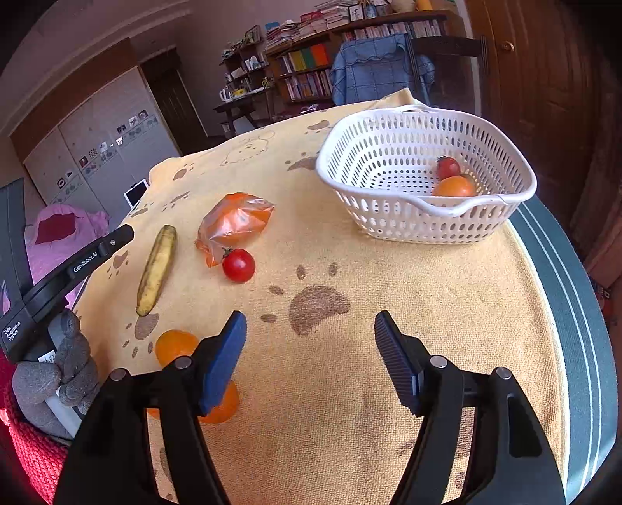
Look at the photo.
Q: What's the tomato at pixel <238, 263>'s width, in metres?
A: Probably around 0.029 m.
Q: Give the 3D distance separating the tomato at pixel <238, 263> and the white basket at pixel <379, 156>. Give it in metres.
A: roughly 0.187 m
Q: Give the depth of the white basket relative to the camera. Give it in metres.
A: 0.244 m.
